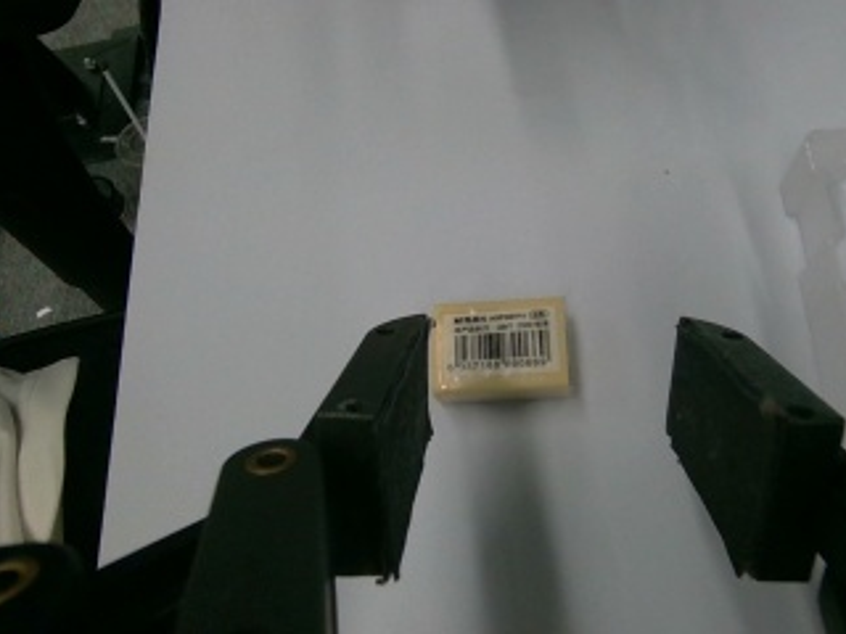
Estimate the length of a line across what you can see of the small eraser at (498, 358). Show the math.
True span ≈ 2.3 cm
Opposite edges: (495, 303), (501, 398)
Apparent span = √((501 - 495)² + (398 - 303)²) = 95 px
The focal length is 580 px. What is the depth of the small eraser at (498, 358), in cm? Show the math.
Distance = focal length · true span / apparent span = 580 · 2.3 / 95 = 14.0 cm
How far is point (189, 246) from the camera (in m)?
0.172
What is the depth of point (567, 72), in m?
0.183
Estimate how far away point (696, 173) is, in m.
0.164
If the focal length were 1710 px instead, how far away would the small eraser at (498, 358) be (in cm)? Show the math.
Distance = focal length · true span / apparent span = 1710 · 2.3 / 95 = 41.4 cm
